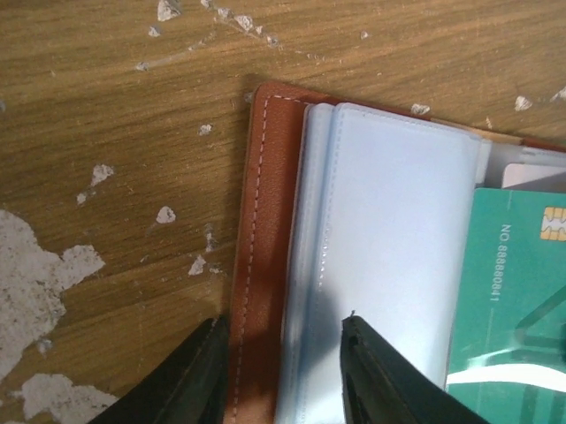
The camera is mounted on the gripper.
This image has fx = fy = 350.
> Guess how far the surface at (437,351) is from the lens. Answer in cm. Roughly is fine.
12 cm
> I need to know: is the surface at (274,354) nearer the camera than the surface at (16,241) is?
no
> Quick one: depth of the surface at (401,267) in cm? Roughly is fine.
11 cm
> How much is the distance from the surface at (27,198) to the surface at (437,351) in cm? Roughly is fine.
13 cm
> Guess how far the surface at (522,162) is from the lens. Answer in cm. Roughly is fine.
12 cm
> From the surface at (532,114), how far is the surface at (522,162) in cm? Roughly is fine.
3 cm
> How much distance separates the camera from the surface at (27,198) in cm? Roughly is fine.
8 cm
